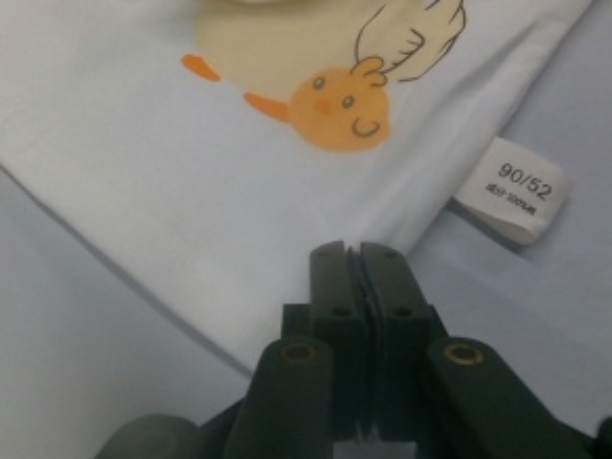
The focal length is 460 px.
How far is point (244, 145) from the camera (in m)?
0.134
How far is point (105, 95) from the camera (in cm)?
14.9
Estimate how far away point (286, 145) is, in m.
0.132
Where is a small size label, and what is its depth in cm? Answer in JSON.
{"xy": [512, 189], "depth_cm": 11.4}
